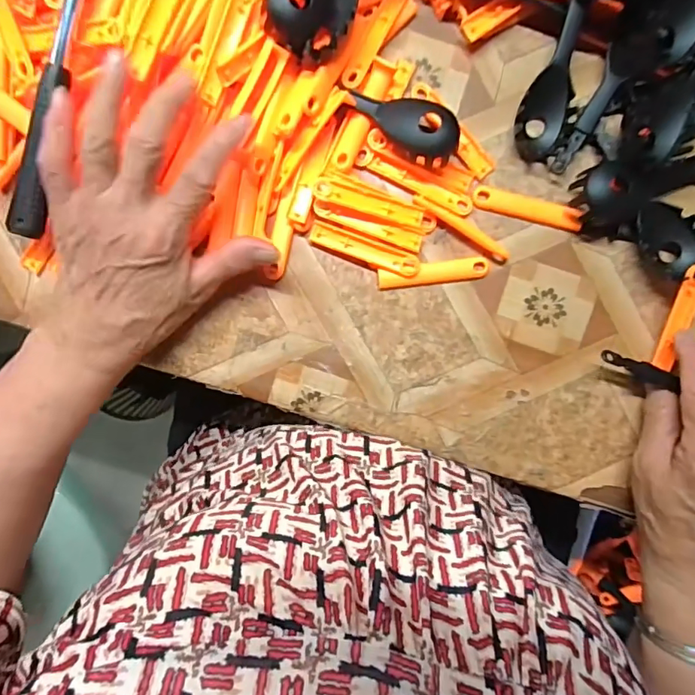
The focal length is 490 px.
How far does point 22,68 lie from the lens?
0.308 meters

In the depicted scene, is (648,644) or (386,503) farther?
(648,644)

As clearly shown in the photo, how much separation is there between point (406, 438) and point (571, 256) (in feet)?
0.564

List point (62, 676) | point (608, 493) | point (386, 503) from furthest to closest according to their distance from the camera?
point (608, 493) → point (386, 503) → point (62, 676)

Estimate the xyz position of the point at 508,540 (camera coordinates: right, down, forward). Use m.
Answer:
(0.093, 0.111, 0.282)

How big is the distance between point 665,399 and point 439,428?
15.0 centimetres

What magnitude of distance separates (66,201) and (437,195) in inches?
9.09

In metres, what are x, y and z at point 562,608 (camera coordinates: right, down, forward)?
(0.104, 0.127, 0.237)

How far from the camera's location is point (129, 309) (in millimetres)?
289

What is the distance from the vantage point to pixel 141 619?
194 millimetres

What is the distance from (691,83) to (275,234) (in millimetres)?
279

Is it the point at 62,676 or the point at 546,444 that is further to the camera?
the point at 546,444

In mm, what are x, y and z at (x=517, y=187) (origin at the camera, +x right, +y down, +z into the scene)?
(117, -110, 338)

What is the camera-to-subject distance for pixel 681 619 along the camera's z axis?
31.4 cm

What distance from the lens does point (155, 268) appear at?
0.936 feet

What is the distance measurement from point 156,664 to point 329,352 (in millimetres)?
206

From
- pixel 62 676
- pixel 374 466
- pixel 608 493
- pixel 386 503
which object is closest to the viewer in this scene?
pixel 62 676

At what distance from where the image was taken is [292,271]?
0.338m

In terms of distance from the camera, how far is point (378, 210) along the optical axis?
0.322 metres

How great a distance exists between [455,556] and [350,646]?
8.6 cm

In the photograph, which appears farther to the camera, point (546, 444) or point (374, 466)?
point (546, 444)

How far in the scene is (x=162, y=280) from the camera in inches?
11.41

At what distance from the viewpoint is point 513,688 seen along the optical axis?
7.55 inches
